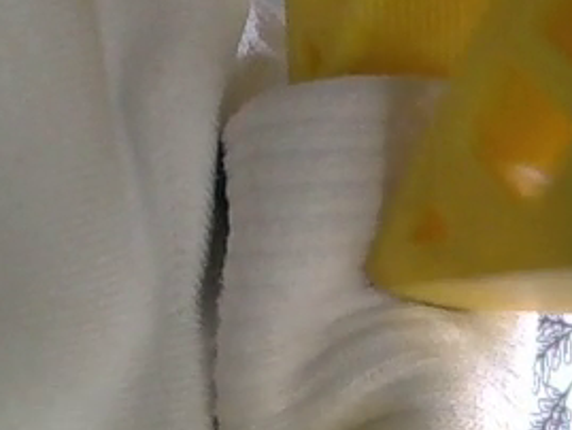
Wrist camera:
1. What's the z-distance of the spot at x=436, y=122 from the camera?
76 mm.
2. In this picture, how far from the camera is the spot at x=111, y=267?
96 mm.
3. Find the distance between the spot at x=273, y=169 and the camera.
91 mm.
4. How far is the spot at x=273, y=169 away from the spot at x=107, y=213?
20 mm.
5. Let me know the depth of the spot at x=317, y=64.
95 mm.
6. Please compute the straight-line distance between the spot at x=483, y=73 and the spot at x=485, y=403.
35 mm.
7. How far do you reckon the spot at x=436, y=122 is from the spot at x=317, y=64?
23 mm.
